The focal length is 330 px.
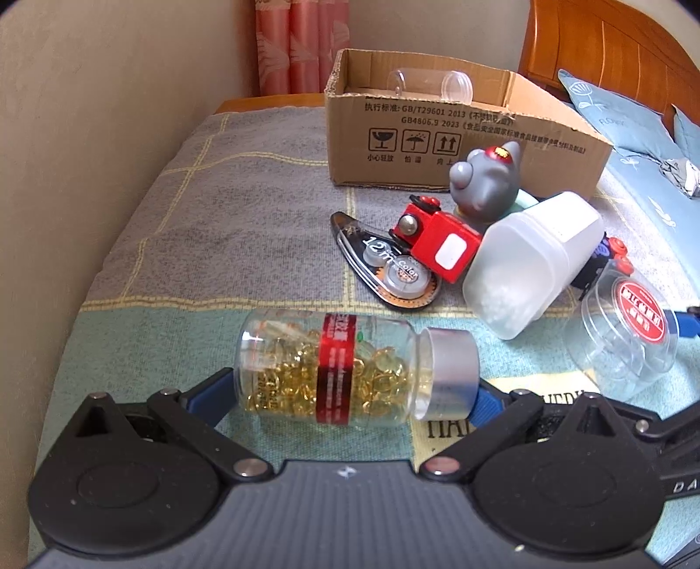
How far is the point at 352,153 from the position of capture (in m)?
0.226

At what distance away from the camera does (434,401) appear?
11.0 centimetres

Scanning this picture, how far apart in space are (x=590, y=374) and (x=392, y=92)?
0.413 metres

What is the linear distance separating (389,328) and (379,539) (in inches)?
3.39

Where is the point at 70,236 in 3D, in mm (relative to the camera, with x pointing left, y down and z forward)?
(201, -42, 172)

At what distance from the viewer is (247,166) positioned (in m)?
0.263

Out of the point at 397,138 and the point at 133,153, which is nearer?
the point at 397,138

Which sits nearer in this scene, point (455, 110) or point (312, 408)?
point (312, 408)

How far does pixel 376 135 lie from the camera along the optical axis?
214 millimetres

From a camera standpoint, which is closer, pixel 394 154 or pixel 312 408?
pixel 312 408

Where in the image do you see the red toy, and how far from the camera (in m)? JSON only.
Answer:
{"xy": [442, 243], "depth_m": 0.164}

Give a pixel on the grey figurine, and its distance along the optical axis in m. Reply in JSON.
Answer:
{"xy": [485, 184], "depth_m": 0.163}

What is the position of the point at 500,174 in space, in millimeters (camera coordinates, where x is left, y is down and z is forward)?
(-86, -66, 159)

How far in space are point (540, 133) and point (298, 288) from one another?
21.7 centimetres

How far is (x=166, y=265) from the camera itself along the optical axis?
0.638 feet

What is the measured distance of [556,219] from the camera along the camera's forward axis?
13.7 centimetres

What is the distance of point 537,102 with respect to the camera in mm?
306

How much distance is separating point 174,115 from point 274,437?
0.368m

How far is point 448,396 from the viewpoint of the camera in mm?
110
